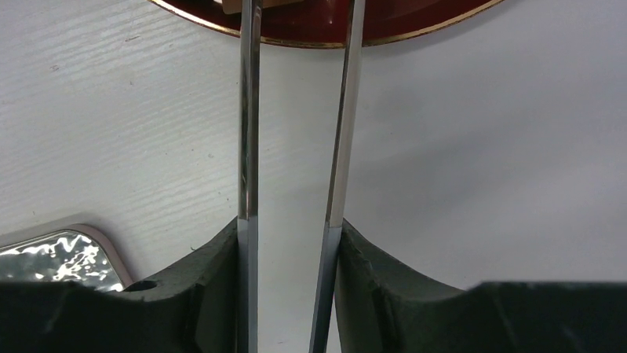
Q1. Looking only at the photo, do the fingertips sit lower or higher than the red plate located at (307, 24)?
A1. lower

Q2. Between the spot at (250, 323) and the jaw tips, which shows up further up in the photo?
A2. the jaw tips

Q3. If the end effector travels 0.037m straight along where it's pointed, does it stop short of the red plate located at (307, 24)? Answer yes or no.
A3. yes

